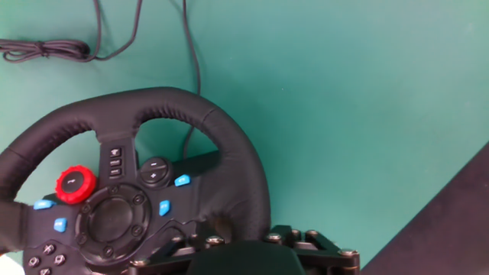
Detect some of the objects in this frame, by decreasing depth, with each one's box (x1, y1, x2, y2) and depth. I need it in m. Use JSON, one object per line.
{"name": "black cable", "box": [0, 0, 143, 63], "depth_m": 0.409}
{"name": "black racing steering wheel", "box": [0, 88, 270, 275], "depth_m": 0.308}

